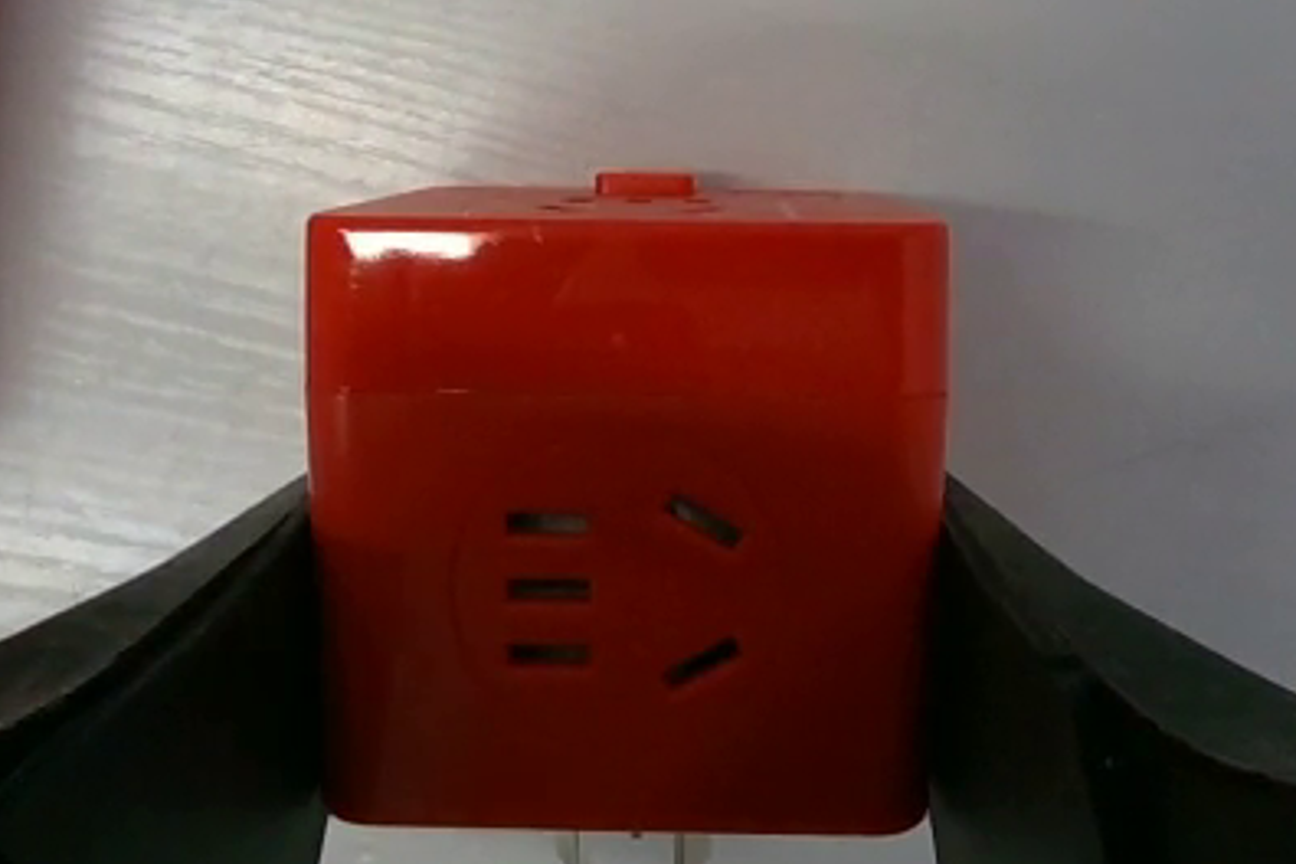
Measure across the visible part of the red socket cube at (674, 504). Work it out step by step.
Real span ≈ 5.7 cm
Edges: (312, 504), (940, 504)
Apparent span = 940 - 312 = 628 px
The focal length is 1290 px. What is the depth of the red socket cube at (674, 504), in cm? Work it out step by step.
Distance = focal length * real span / apparent span = 1290 * 5.7 / 628 = 11.7 cm
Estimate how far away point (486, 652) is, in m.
0.116
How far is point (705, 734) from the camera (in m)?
0.117
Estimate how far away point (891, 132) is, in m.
0.167
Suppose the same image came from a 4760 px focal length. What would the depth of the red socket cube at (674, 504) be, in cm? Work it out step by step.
Distance = focal length * real span / apparent span = 4760 * 5.7 / 628 = 43.2 cm
